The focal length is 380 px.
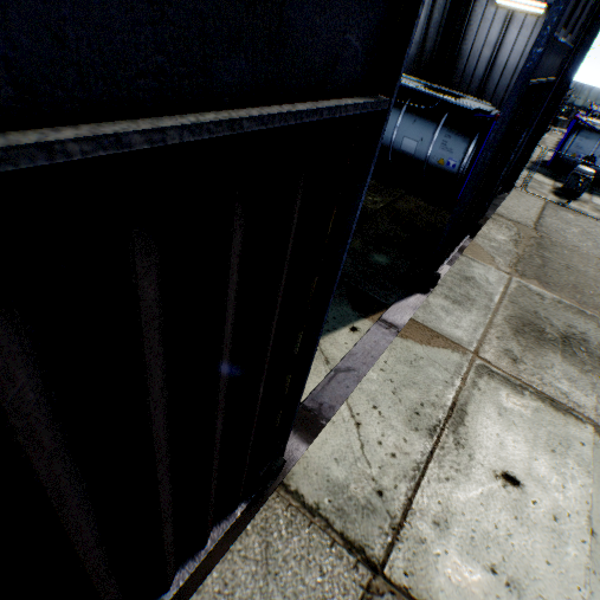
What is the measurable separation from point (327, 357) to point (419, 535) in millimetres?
2952

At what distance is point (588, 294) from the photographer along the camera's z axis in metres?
10.3

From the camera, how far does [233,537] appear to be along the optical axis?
417 centimetres

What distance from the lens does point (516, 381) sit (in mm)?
7022

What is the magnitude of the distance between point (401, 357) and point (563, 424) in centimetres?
299

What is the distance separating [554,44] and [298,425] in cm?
802

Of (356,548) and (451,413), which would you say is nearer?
(356,548)

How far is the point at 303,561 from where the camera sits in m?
4.15

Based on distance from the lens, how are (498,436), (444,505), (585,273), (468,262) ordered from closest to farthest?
(444,505) → (498,436) → (468,262) → (585,273)

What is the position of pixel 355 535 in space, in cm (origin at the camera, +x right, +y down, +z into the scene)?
(68, 282, 445)

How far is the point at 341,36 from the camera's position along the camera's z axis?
1.65 meters

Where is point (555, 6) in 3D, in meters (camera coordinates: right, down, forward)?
(3.84, -4.38, 5.59)

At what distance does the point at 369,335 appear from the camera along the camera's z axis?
720cm

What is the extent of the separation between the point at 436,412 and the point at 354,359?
5.24 ft

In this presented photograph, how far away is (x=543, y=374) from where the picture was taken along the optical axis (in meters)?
7.32

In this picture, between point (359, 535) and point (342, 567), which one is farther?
point (359, 535)

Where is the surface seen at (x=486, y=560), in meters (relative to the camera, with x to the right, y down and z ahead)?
(2.29, 3.19, 4.47)

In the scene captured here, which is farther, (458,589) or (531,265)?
(531,265)

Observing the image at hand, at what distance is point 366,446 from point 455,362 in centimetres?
281

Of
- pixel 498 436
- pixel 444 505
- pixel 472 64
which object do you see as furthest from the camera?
pixel 472 64

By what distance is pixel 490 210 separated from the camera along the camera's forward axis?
45.6 feet

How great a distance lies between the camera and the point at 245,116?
52.0 inches

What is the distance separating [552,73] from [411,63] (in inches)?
346
